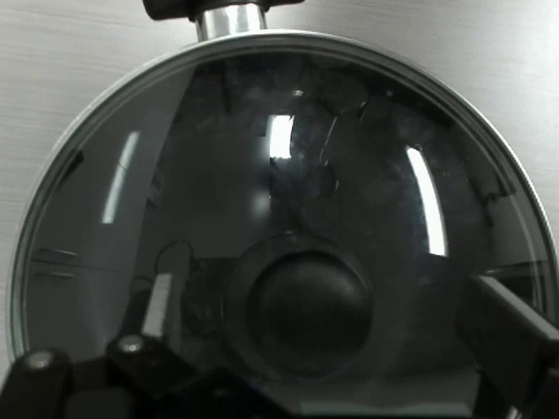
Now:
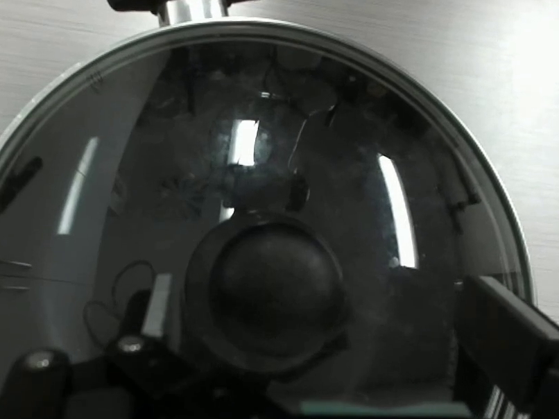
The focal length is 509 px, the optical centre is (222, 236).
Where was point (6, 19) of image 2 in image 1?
[45, 13]
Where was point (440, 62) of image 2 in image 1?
[484, 49]
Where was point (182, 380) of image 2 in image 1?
on the gripper
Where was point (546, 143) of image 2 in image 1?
out of view
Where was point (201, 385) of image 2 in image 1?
on the gripper
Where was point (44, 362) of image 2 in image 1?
on the gripper
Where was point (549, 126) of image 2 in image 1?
out of view
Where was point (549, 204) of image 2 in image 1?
out of view
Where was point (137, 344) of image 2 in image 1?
on the gripper
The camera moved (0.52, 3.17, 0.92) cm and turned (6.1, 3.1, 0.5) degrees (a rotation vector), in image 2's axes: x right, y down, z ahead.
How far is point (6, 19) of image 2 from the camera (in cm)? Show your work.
Same point in image 1: (45, 13)
Lens distortion: small
Corrected for the turn = (45, 13) rotated by (-6.1, -3.1, -0.5) degrees = (20, 73)
Parallax in y = 73 - 19 = 54 px
Pixels from centre = 73 - 236 = -163 px
Depth = (focal length * move down - pixels from centre * move ahead) / parallax = (509 * 3.17 - (-163) * 0.92) / 54 = (1613.53 - (-149.96)) / 54 = 1763.49 / 54 = 32.7 cm
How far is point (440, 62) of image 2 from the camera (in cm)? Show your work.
Same point in image 1: (484, 49)
Lens distortion: small
Corrected for the turn = (484, 49) rotated by (-6.1, -3.1, -0.5) degrees = (441, 110)
Parallax in y = 110 - 62 = 48 px
Pixels from centre = 110 - 236 = -126 px
Depth = (focal length * move down - pixels from centre * move ahead) / parallax = (509 * 3.17 - (-126) * 0.92) / 48 = (1613.53 - (-115.92)) / 48 = 1729.45 / 48 = 36.0 cm
